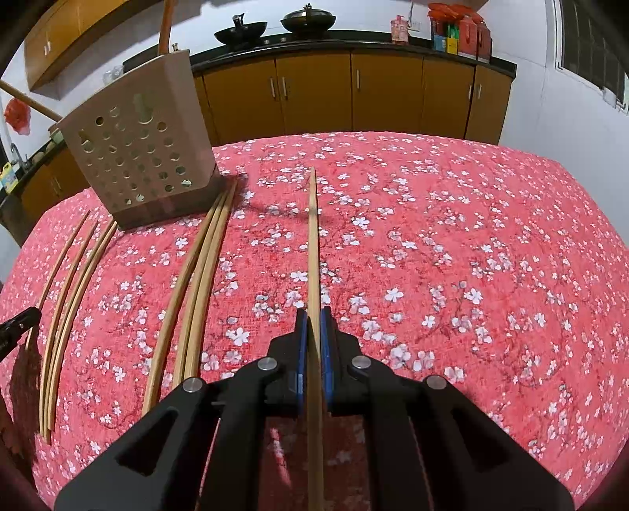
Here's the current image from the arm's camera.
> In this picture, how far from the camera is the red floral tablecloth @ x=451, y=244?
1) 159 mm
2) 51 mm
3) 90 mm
1
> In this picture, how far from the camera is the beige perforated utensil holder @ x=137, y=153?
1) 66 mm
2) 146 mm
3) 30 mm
2
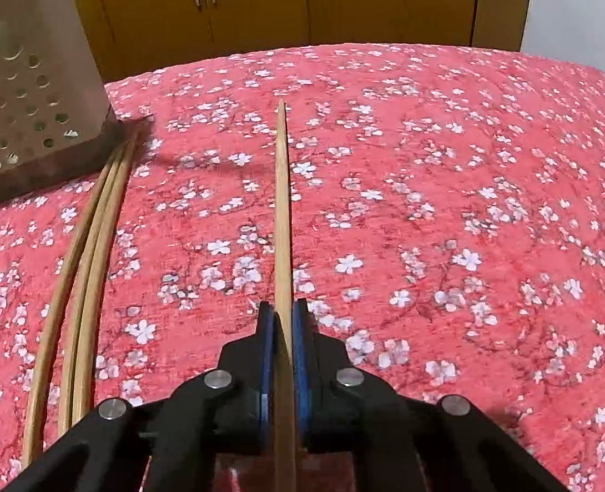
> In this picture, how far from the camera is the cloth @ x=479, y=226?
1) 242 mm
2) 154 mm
2
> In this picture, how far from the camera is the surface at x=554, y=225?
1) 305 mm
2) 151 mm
2
